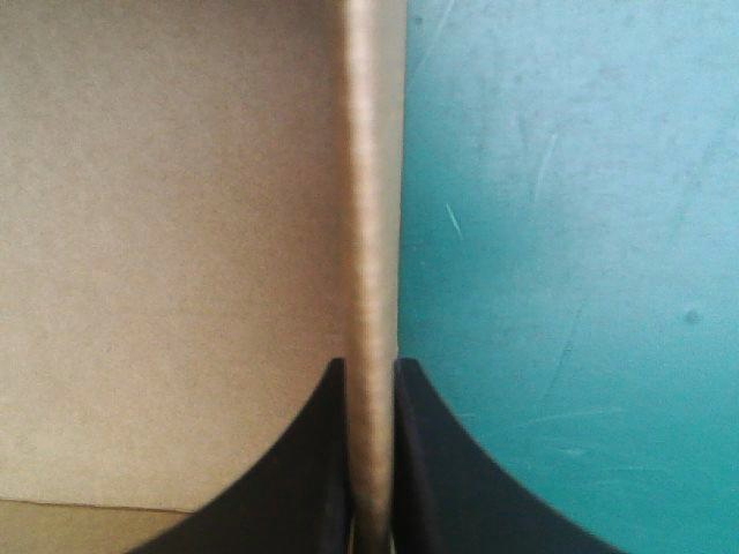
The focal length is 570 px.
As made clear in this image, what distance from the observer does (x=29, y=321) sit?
18.4 centimetres

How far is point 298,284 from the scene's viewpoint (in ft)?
0.56

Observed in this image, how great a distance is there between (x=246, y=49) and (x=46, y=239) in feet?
0.28

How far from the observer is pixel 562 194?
16.4cm

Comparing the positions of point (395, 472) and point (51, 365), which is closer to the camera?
point (395, 472)

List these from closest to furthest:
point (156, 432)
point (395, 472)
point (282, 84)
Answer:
point (395, 472), point (282, 84), point (156, 432)

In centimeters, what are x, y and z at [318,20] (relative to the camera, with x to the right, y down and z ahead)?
(-1.3, -6.1, 15.2)

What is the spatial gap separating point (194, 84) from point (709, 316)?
163mm

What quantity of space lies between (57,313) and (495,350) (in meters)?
0.14

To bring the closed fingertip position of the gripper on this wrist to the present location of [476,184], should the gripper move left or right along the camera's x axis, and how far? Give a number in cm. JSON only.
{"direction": "right", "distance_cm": 3.0}

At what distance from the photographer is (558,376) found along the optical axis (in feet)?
0.59

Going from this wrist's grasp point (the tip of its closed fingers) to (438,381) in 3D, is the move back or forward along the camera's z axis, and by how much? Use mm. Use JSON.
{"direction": "forward", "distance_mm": 62}

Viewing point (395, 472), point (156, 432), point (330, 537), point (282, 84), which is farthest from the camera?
point (156, 432)

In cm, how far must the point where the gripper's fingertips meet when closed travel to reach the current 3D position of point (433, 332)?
6.1

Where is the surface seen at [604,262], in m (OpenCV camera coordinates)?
(0.069, 0.004, 0.168)

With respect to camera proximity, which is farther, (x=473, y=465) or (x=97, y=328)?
(x=97, y=328)

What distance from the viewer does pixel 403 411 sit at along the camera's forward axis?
0.10m

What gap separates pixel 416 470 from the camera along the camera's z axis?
0.08 m

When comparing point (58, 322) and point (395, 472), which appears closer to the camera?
point (395, 472)

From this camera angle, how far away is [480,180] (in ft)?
0.54

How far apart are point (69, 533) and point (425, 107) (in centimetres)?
18.2

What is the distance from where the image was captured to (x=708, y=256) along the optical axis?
6.49 inches

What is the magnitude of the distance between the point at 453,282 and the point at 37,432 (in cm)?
15.1

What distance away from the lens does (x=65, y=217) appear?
0.571 feet

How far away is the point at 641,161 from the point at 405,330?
3.30 inches

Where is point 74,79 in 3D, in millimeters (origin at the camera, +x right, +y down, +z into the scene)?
(-82, -48, 162)

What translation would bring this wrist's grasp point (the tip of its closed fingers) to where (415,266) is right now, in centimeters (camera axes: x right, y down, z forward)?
(1.3, -2.7, 5.2)
